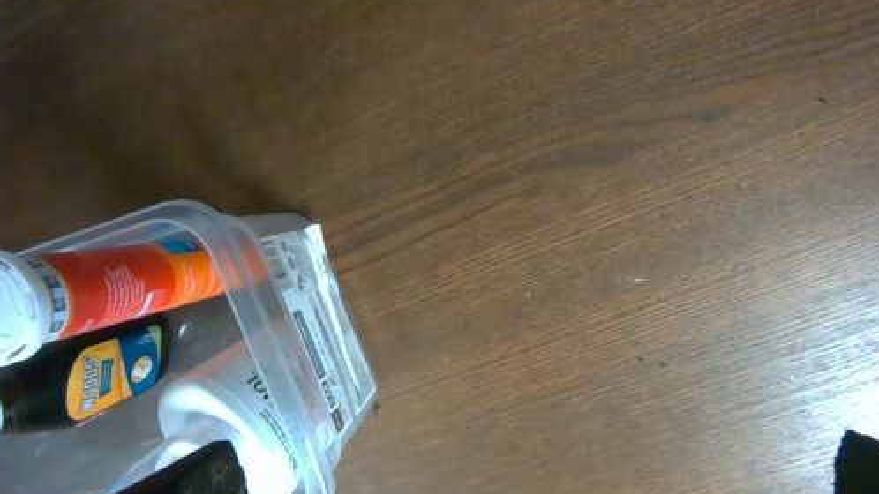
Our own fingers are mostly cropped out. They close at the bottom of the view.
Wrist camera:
Prompt: what move, relative to the hand itself, reaches the container at (x=37, y=475)
Give it in centimeters. A rough figure will do.
Response: The arm brings its fingertips to the container at (x=37, y=475) by translating the gripper 29 cm to the left, 18 cm down and 18 cm forward.

